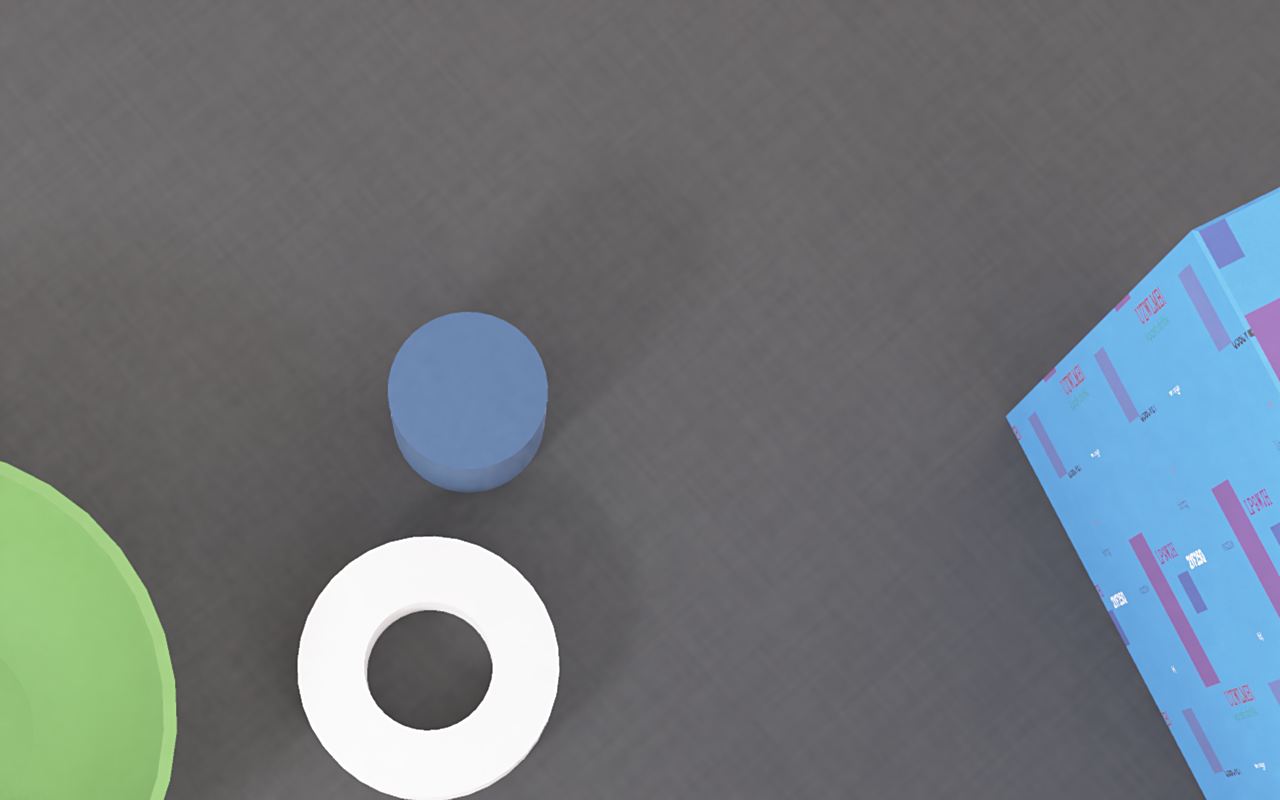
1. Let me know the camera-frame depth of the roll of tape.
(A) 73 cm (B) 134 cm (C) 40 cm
A
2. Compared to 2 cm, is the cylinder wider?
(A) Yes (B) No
A
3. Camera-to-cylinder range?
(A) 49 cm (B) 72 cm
B
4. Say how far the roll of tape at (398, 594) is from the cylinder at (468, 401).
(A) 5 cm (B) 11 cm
A
